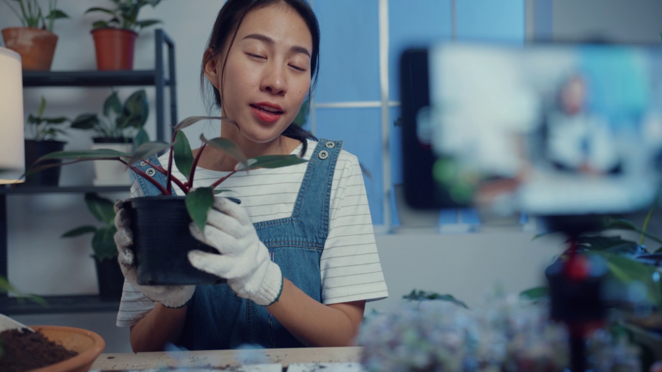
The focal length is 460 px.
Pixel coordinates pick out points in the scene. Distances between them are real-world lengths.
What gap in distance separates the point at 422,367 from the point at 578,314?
107 millimetres

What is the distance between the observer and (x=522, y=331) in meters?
0.32

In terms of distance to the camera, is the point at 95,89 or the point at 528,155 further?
the point at 95,89

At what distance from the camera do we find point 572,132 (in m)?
0.23

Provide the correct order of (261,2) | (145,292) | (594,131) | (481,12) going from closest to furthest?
(594,131), (145,292), (261,2), (481,12)

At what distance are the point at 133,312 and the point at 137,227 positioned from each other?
43cm

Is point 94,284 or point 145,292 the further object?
point 94,284

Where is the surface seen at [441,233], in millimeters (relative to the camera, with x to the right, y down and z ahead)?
(543, 234, 2246)

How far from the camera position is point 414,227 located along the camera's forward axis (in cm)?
219

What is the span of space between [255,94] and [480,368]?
0.59m

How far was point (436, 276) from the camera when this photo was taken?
2.23 metres

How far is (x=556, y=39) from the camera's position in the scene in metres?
0.24

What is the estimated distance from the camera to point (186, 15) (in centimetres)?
209

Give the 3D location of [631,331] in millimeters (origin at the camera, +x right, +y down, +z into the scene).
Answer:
(233, 113, 355)

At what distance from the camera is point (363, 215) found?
36.0 inches

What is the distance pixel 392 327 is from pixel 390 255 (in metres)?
1.91

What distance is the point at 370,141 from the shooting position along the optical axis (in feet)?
7.91

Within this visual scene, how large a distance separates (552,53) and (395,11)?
91.6 inches

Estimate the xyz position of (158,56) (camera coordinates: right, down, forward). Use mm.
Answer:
(-686, -514, 1818)

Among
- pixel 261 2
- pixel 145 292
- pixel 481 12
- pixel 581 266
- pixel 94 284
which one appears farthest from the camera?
pixel 481 12

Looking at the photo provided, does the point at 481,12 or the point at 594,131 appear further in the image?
the point at 481,12

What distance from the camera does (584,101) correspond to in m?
0.23

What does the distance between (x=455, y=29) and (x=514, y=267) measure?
1242 mm
